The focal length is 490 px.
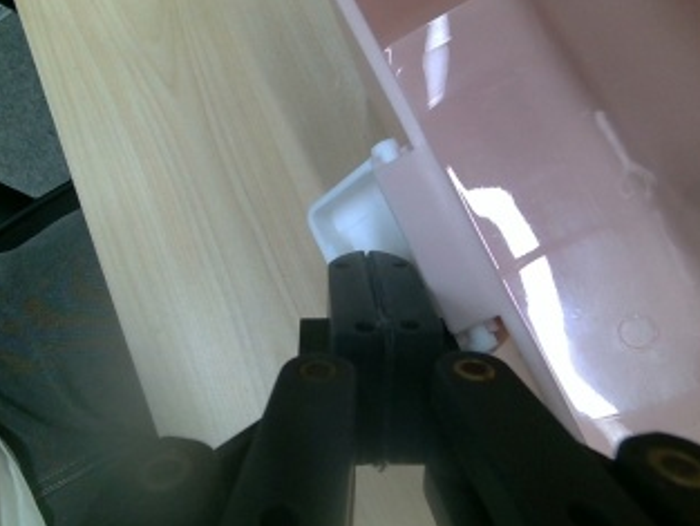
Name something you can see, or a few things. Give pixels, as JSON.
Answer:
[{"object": "white latch", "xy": [352, 215]}]

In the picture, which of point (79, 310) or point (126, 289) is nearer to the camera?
point (126, 289)

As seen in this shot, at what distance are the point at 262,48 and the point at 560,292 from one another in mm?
174

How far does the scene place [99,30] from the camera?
0.253 meters

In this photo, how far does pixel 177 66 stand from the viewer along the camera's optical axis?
9.49 inches

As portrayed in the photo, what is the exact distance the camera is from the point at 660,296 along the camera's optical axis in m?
0.190

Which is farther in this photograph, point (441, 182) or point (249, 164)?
point (249, 164)

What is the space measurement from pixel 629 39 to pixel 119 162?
9.36 inches

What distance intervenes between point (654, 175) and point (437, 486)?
0.171m

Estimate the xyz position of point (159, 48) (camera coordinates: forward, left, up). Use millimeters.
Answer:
(244, 98, 110)

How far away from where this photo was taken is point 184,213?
235mm

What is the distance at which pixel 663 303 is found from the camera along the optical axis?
0.190 m

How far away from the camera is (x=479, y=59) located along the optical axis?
0.208 meters

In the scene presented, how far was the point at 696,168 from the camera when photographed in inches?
7.52

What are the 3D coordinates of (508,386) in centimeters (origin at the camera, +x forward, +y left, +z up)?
(7.1, -2.3, -1.8)

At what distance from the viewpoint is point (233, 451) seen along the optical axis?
67 mm

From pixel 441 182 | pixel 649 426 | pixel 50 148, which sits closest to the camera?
pixel 441 182

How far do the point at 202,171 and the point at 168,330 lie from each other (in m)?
0.079
